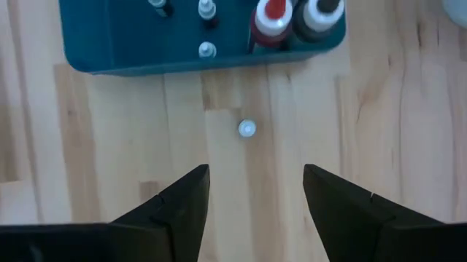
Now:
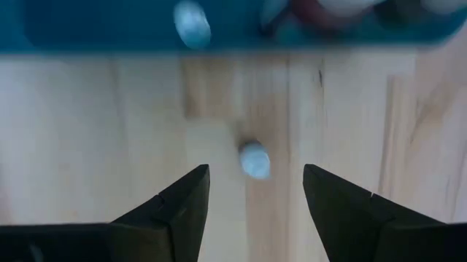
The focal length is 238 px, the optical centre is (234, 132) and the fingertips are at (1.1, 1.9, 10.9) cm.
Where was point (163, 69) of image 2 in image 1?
[190, 80]
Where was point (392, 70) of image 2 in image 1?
[336, 71]
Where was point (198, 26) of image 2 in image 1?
[210, 48]
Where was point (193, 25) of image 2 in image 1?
[207, 47]
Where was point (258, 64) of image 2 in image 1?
[248, 74]
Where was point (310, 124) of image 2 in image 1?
[285, 111]
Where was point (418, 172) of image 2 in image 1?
[367, 145]
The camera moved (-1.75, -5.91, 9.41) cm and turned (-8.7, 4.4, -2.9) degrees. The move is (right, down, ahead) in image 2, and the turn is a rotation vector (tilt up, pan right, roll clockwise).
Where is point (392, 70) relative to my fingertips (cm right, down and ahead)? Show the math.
Match in image 1: (336, 71)
Lens distortion: small
Without the rotation = (336, 71) rotated by (8.7, -4.4, 2.9) degrees = (323, 38)
Shift in x = 323 - 392 = -69 px
Pixels from centre = 323 - 234 = 89 px
Depth = (focal length * move right - pixels from centre * move ahead) / shift = (238 * (-1.75) - 89 * 9.41) / (-69) = (-416.5 - 837.49) / (-69) = -1253.99 / (-69) = 18.2 cm
Right of the camera ≈ 12.3 cm
Down from the camera ≈ -4.8 cm
Offset = (right, down, depth) - fingertips = (12.3, -4.8, 18.2) - (1.1, 1.9, 10.9) = (11.2, -6.7, 7.3) cm
Between the fingers? no
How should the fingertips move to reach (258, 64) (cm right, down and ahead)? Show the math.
Match in image 1: (248, 74)
Lens distortion: small
Without the rotation = (248, 74) rotated by (8.7, -4.4, 2.9) degrees = (234, 34)
Shift in y = 34 - 64 = -30 px
Pixels from centre = 34 - 132 = -98 px
Depth = (focal length * move down - pixels from centre * move ahead) / shift = (238 * (-5.91) - (-98) * 9.41) / (-30) = (-1406.58 - (-922.18)) / (-30) = -484.4 / (-30) = 16.1 cm
Right of the camera = (x - centre x) * depth / focal length = (258 - 234) * 16.1 / 238 = 1.6 cm
Down from the camera = (y - centre y) * depth / focal length = (64 - 132) * 16.1 / 238 = -4.6 cm
Offset = (right, down, depth) - fingertips = (1.6, -4.6, 16.1) - (1.1, 1.9, 10.9) = (0.5, -6.5, 5.2) cm
Between the fingers? no
